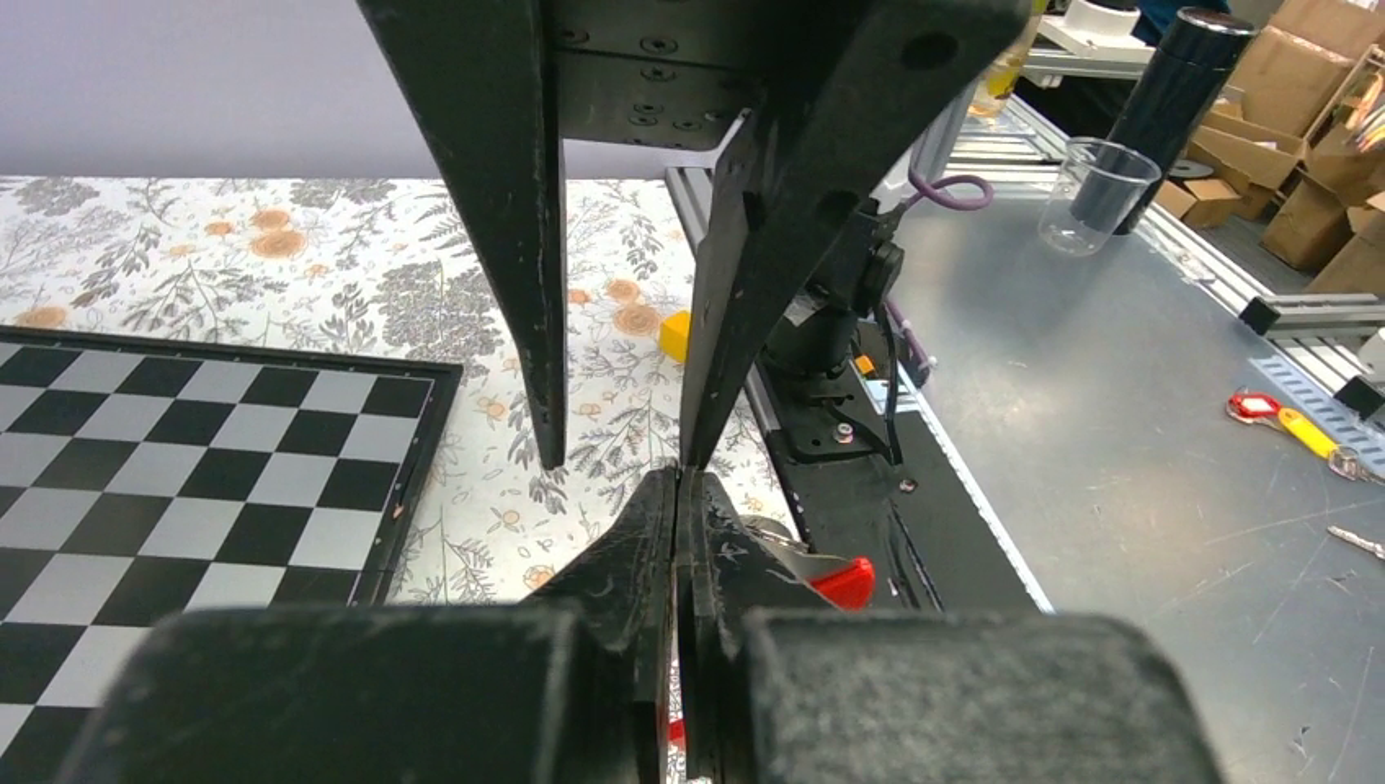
the plastic cup at x=1108, y=172 or the chessboard at x=214, y=466 nearer to camera

the chessboard

open gripper how much for the plastic cup at x=1108, y=172? (Unit: centimetres)

7.4 centimetres

Give me the longest visible dimension of the plastic cup at x=1108, y=172. (Unit: centimetres)

11.1 centimetres

